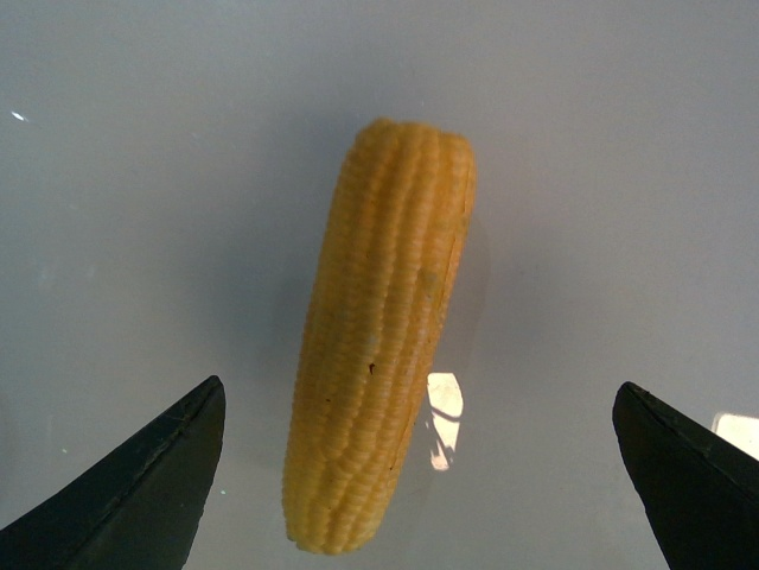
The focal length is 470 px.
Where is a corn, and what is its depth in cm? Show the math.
Location: (404, 192)
Edge pixels: (306, 323), (433, 353)
Apparent size = √((433 − 306)² + (353 − 323)²) = 130 px
Actual size ≈ 4.5 cm
Distance from the camera = focal length × actual size ÷ apparent size = 470 × 4.5 ÷ 130 = 16.3 cm
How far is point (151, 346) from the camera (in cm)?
21.0
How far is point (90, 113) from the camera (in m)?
0.209
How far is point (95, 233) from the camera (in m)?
0.209
